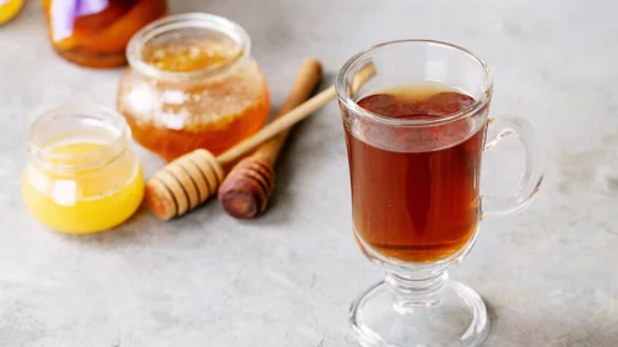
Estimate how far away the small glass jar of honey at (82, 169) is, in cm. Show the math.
Endpoints: (82, 104), (82, 233)
Physical size ≈ 7.0 cm
Apparent size = 233 − 104 = 129 px
Focal length ≈ 1720 px
Distance = focal length × physical size / apparent size = 1720 × 7.0 / 129 = 93.3 cm
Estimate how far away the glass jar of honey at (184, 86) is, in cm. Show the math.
Endpoints: (117, 90), (269, 90)
Physical size ≈ 8.7 cm
Apparent size = 269 − 117 = 152 px
Distance = focal length × physical size / apparent size = 1720 × 8.7 / 152 = 98.4 cm
